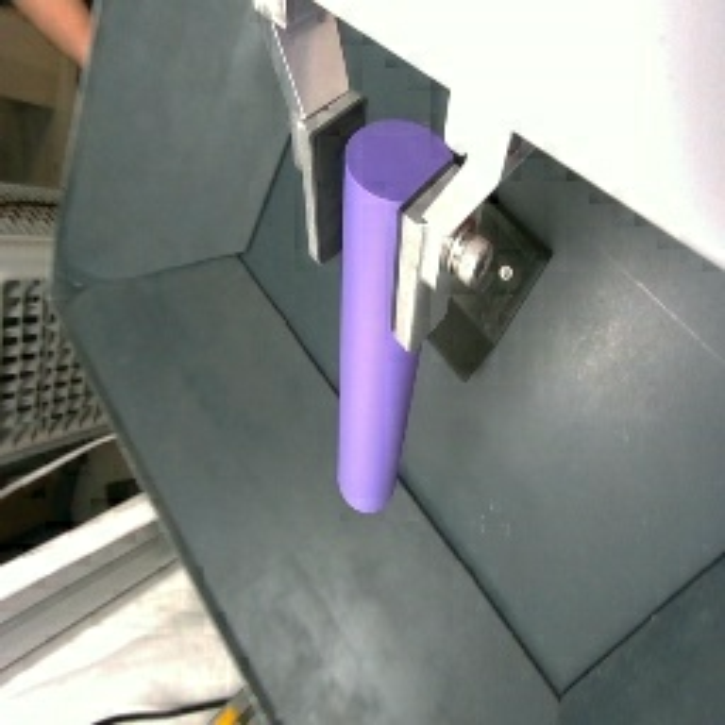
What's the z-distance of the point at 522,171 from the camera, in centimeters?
38.1
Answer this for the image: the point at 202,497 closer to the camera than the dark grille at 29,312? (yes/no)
yes
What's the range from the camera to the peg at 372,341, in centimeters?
15.0
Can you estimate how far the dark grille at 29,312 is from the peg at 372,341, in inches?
50.7
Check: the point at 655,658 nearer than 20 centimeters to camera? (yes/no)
no
